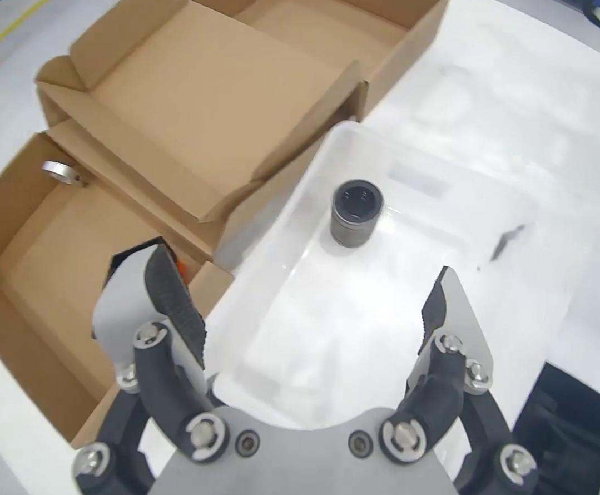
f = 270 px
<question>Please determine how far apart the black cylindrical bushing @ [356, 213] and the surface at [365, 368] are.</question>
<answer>16.4 cm.</answer>
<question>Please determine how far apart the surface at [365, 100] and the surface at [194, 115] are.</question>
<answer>20.9 cm.</answer>
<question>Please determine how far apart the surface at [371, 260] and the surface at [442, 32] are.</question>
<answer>39.8 cm.</answer>
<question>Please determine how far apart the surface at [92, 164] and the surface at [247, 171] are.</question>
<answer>18.3 cm.</answer>
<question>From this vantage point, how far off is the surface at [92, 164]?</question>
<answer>30.5 cm.</answer>
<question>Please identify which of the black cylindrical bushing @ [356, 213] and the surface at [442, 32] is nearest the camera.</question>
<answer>The black cylindrical bushing @ [356, 213].</answer>
